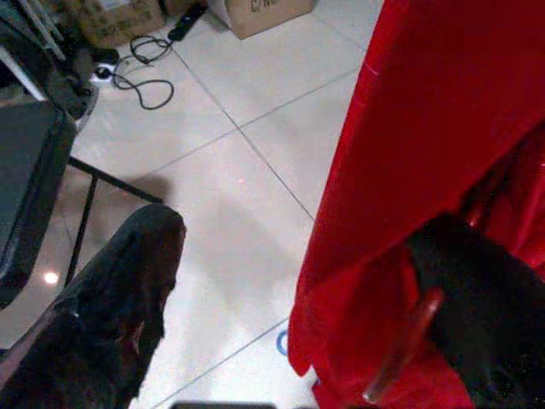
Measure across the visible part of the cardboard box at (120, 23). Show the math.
Actual size ≈ 29.2 cm
Edge pixels: (78, 23), (163, 23)
Size in the image = 163 - 78 = 85 px
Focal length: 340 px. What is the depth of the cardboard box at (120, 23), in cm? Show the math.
Depth = focal length * actual size / size in the image = 340 * 29.2 / 85 = 116.8 cm
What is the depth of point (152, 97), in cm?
112.0
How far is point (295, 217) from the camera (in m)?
0.857
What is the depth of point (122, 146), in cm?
101.9
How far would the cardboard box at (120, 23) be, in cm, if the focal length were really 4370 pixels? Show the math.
Depth = focal length * actual size / size in the image = 4370 * 29.2 / 85 = 1501.2 cm
